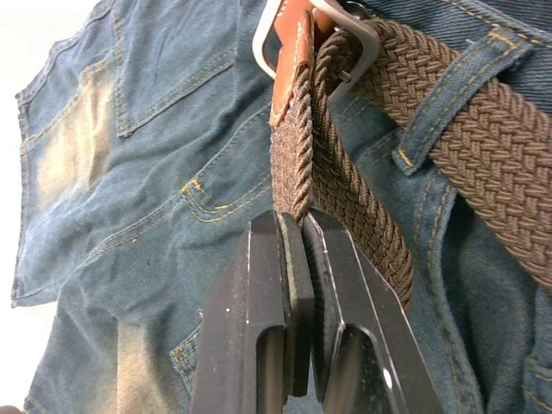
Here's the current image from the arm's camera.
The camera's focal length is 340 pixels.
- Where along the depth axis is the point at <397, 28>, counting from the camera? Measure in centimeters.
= 12.0
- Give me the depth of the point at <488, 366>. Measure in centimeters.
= 12.4
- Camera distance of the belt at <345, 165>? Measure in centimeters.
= 11.0
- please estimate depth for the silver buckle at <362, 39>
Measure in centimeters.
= 11.6
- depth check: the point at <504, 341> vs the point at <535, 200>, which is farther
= point at <504, 341>
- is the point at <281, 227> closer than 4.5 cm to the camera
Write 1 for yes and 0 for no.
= 0
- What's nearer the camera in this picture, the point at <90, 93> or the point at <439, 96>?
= point at <439, 96>
